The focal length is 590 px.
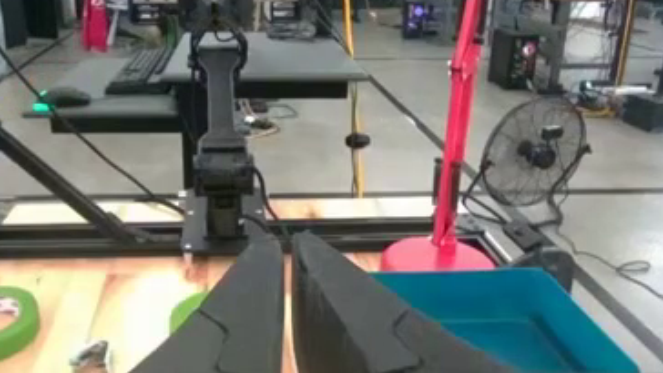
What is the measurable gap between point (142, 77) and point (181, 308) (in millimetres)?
878

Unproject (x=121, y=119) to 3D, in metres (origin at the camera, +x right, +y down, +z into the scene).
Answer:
(-0.462, -0.147, 1.238)

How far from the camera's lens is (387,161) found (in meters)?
3.533

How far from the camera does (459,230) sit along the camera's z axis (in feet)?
2.975

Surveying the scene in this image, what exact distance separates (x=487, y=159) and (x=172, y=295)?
237.8 cm

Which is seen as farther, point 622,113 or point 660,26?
point 660,26

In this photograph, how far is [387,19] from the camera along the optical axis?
256.75 inches

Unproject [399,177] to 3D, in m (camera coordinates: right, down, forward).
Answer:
(0.353, -0.053, 3.317)

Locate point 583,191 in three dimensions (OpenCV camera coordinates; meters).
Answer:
(1.259, 0.021, 3.259)

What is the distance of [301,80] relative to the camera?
1293mm

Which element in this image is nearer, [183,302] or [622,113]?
[183,302]

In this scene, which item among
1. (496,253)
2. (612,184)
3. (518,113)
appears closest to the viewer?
(496,253)

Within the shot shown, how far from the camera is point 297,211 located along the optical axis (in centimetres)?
95.7

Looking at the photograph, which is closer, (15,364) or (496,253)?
(15,364)

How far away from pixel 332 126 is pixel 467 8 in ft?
11.259

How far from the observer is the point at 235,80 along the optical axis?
35.14 inches

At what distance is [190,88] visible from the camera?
1.257 m

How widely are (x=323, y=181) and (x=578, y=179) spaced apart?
1361 millimetres

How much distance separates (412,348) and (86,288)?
0.744 m

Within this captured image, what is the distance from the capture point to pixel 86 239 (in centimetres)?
81.5

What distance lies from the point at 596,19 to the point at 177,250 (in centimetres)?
538.9

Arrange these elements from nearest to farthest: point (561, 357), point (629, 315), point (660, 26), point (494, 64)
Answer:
point (561, 357) → point (629, 315) → point (494, 64) → point (660, 26)

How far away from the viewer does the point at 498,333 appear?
714 mm
